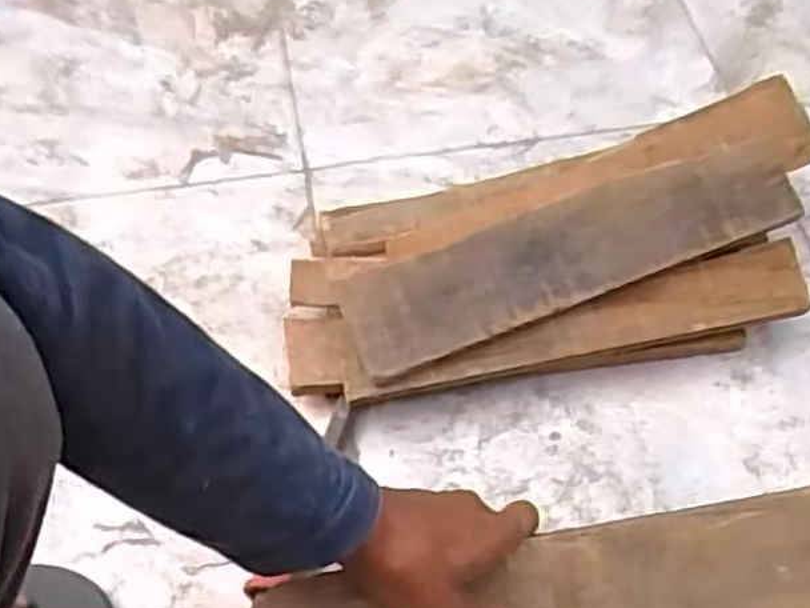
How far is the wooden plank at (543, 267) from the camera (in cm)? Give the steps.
Opposite edges: (350, 335), (779, 166)
Physical span ≈ 32.3 cm
Span in the image = √((779 - 350)² + (335 - 166)²) = 461 px
Focal length ≈ 900 px
Distance from the camera = focal length · physical span / span in the image = 900 · 32.3 / 461 = 63.1 cm
